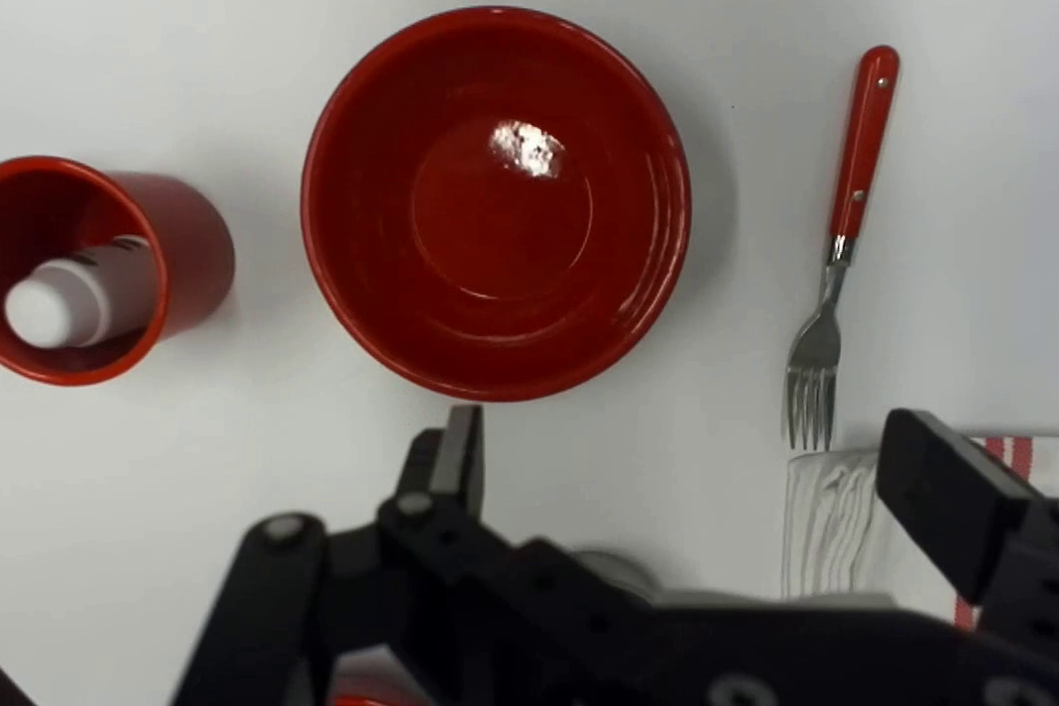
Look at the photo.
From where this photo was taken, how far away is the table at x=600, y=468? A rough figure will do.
Maybe 0.39m.
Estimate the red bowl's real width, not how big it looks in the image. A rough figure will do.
I'd say 0.16m.
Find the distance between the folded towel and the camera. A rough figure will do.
About 0.38m from the camera.
